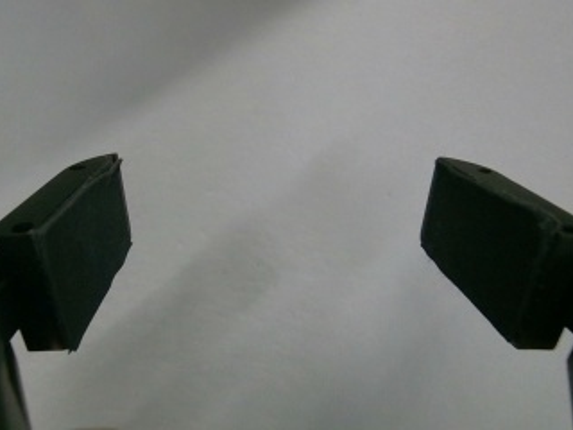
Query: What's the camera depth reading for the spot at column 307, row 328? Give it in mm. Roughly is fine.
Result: 139 mm
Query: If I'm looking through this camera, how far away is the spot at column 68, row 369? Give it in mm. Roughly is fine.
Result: 127 mm
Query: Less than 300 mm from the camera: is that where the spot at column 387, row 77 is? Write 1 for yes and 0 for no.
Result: 1
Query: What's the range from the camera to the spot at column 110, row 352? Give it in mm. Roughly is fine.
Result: 130 mm
